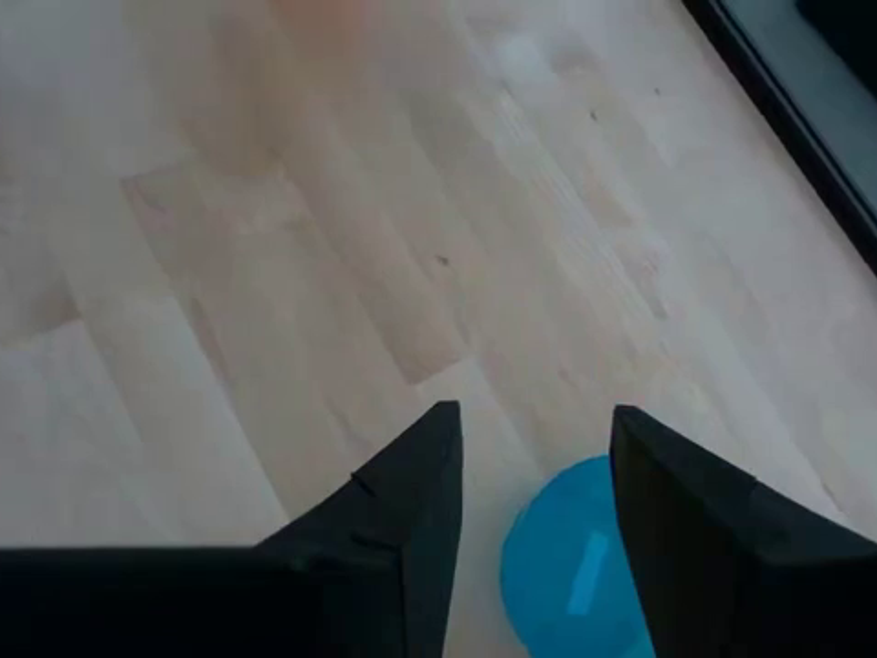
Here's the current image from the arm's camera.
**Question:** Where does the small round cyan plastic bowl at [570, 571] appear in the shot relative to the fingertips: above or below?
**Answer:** In the shot, the small round cyan plastic bowl at [570, 571] is below the fingertips.

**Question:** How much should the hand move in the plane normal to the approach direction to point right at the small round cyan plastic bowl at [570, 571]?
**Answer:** Go 43 mm right and 183 mm down.

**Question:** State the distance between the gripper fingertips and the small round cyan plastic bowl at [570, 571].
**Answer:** 249 mm in a straight line.

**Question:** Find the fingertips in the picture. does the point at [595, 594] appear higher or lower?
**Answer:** The point at [595, 594] is lower in the picture.

